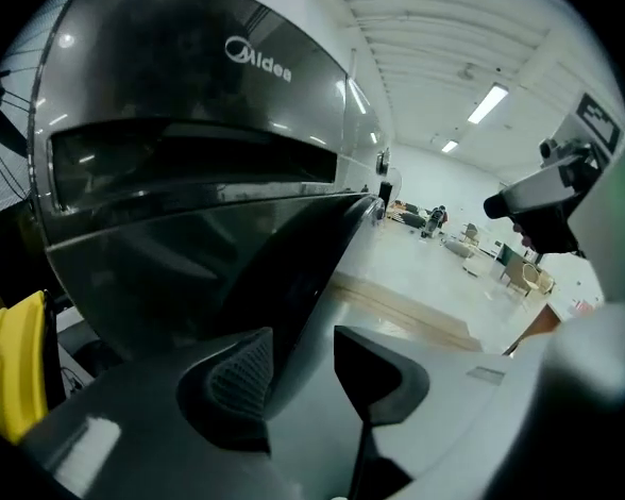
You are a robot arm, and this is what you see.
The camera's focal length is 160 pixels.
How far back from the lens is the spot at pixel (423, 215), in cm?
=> Approximately 496.5 centimetres
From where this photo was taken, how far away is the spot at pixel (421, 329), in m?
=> Approximately 1.064 metres
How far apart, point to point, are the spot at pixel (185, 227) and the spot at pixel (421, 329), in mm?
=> Approximately 1502 millimetres
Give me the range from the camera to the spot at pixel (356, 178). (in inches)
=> Approximately 8.9 inches
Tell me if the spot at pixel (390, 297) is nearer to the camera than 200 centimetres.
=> Yes
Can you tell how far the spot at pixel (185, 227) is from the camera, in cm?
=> Approximately 6.7 centimetres
